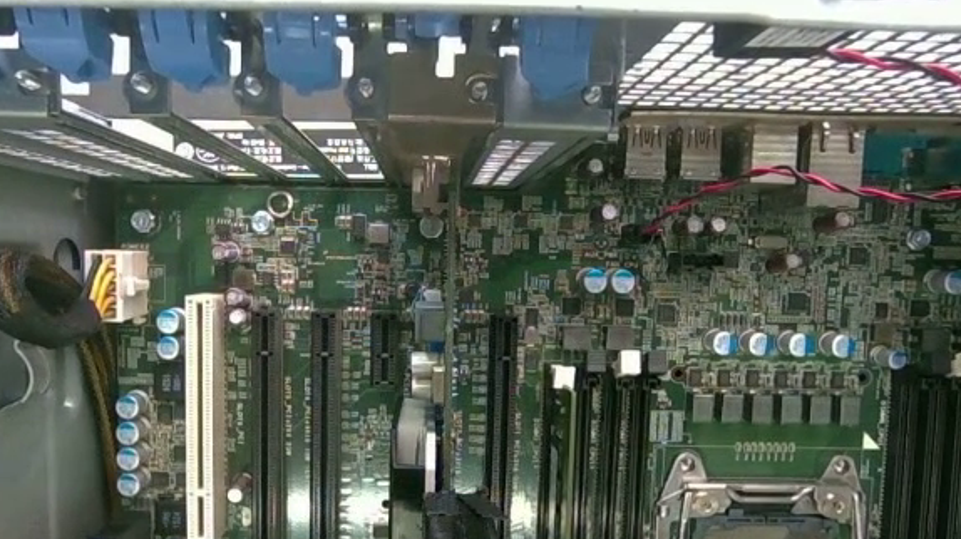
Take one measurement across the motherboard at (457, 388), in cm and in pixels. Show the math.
Actual size: about 27.3 cm
Endpoints: (122, 372), (893, 409)
Size in the image = sqrt((893 - 122)^2 + (409 - 372)^2) = 772 px
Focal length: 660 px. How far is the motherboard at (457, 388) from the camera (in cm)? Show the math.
Depth = focal length * actual size / size in the image = 660 * 27.3 / 772 = 23.3 cm
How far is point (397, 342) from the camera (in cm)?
22.9
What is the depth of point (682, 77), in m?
0.158
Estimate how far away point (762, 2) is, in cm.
7.8
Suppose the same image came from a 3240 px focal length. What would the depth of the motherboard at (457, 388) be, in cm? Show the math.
Depth = focal length * actual size / size in the image = 3240 * 27.3 / 772 = 114.6 cm
